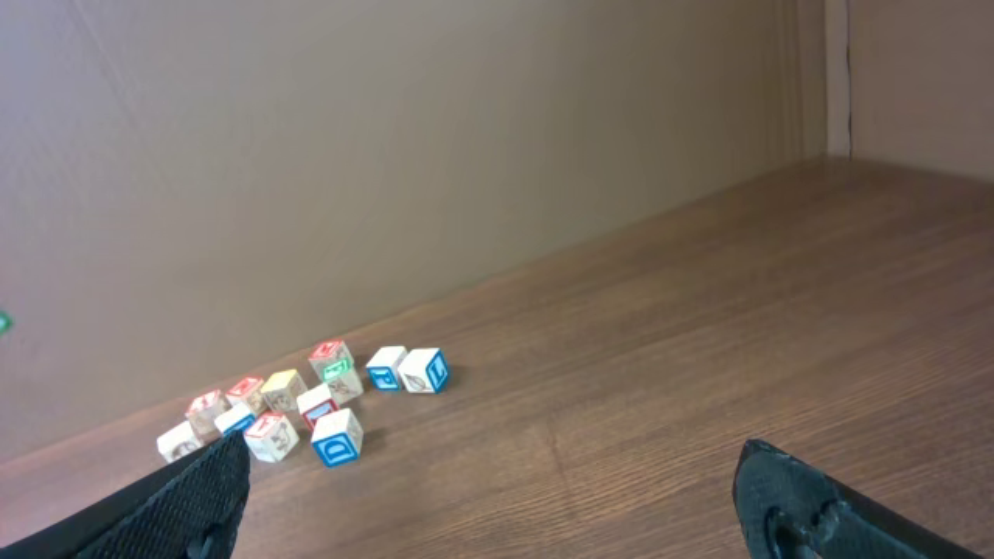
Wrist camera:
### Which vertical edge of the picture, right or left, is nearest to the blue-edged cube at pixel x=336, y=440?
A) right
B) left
B

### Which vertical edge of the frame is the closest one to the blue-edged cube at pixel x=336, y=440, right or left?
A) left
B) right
A

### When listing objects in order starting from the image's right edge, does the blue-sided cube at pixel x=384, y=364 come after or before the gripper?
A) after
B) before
A

